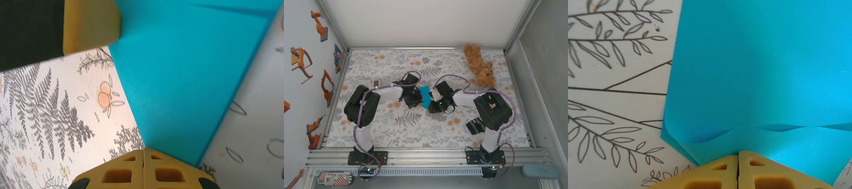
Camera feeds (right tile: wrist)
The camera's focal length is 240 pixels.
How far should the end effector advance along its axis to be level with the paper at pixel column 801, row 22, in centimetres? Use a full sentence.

The forward distance from the fingertips along the approach axis to the paper at pixel column 801, row 22 is 0.5 cm.

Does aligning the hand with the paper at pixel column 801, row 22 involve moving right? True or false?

True

